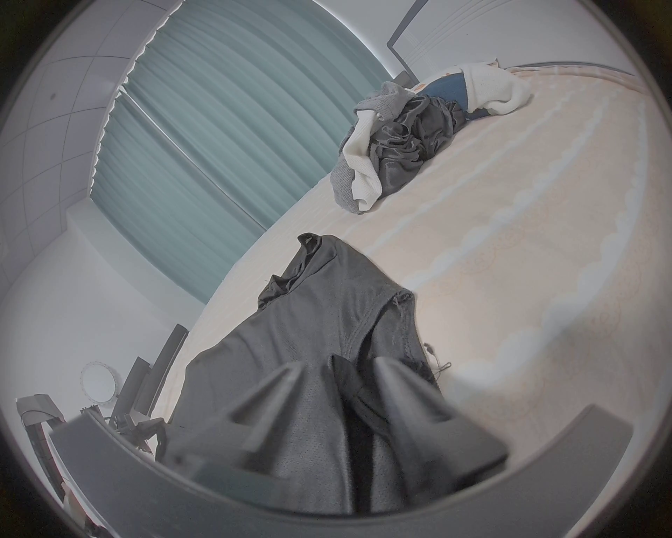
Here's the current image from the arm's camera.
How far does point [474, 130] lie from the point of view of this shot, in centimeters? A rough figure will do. 21 cm
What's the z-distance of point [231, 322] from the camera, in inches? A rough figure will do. 15 in
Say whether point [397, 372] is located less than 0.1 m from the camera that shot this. yes
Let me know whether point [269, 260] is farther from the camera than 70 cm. no
